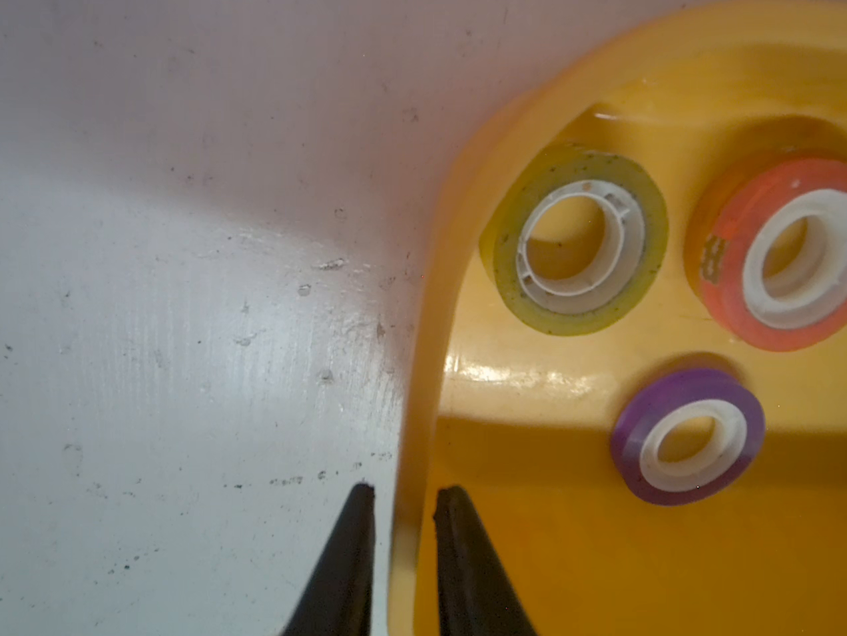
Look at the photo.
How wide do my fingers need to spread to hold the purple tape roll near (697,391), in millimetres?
53 mm or so.
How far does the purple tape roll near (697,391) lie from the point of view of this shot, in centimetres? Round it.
It's 16 cm away.
